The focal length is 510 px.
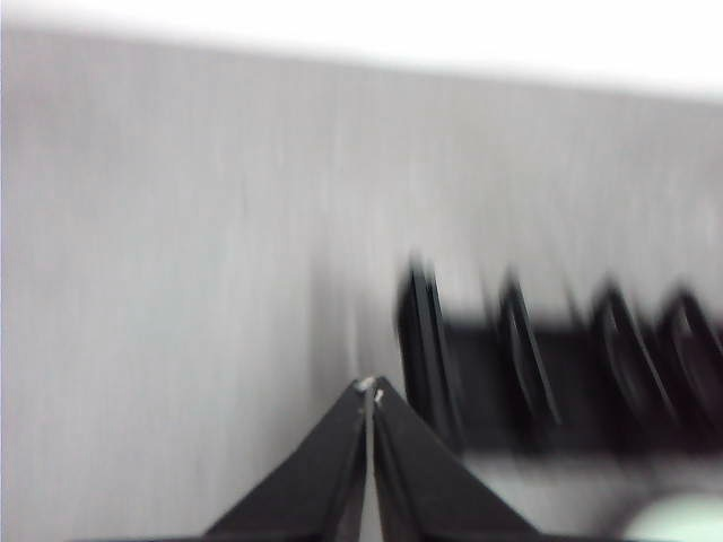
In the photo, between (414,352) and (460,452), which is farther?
(414,352)

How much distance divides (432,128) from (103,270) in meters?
0.392

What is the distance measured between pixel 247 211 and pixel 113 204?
0.393 ft

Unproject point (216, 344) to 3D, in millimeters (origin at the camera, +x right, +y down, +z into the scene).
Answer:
(-119, 57, 399)

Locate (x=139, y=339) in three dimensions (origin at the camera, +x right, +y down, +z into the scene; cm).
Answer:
(-17.5, 5.2, 39.2)

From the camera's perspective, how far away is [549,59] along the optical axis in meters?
0.706

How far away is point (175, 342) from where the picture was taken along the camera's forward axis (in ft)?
1.294

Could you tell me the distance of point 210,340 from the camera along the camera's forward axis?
0.400 metres

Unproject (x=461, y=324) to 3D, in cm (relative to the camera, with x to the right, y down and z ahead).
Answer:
(7.9, 4.6, 44.2)

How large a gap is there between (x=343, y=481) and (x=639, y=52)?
789 millimetres

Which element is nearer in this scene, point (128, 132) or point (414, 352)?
point (414, 352)

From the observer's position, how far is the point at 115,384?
368mm

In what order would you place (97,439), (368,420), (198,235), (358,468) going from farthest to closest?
(198,235) > (97,439) > (368,420) > (358,468)

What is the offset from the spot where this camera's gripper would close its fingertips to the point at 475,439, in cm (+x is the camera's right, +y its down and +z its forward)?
(7.4, 9.0, 24.3)

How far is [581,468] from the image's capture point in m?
0.381

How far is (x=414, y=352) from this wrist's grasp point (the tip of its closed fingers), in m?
0.269

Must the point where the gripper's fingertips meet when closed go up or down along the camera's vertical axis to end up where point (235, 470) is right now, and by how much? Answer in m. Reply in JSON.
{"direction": "down", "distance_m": 0.103}

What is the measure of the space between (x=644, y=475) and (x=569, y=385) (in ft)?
0.263

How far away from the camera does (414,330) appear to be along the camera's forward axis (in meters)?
0.379

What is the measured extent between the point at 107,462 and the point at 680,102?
0.811 meters

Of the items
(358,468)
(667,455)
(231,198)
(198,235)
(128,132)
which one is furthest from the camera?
(128,132)

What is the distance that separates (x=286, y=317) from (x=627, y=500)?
0.288 meters

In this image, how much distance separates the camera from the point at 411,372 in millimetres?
393

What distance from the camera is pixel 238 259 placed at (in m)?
0.454

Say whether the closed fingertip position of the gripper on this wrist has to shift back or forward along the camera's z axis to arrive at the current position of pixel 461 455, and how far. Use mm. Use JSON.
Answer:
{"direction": "forward", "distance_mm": 228}

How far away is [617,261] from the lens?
0.521 metres

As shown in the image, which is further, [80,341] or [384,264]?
[384,264]
